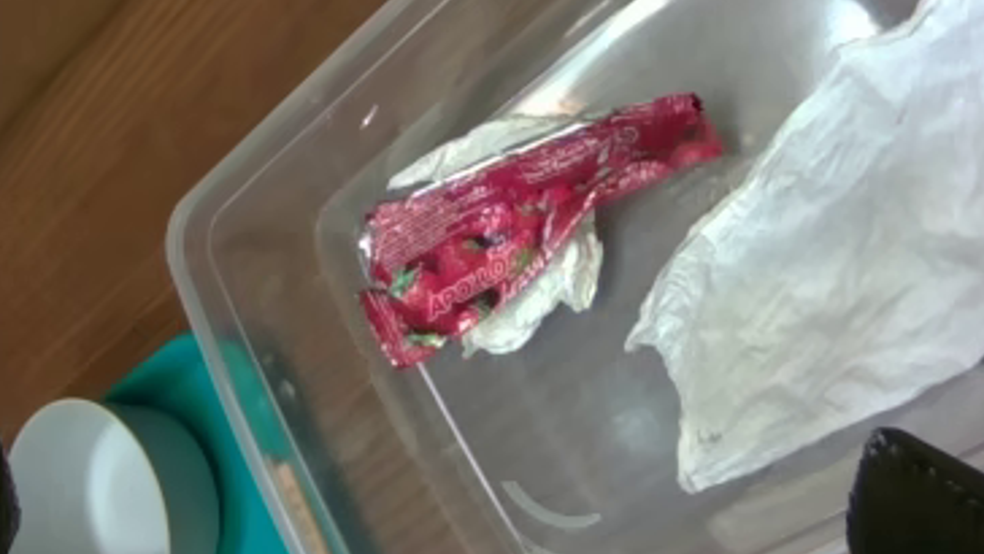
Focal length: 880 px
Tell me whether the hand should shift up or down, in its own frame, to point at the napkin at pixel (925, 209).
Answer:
down
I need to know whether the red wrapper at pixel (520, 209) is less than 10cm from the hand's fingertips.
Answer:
no
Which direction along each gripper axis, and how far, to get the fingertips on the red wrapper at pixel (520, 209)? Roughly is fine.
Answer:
3cm to the right, then 8cm down, then 20cm forward
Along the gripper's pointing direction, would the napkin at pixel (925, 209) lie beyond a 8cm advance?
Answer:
yes
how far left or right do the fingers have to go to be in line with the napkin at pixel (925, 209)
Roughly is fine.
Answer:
15cm to the right
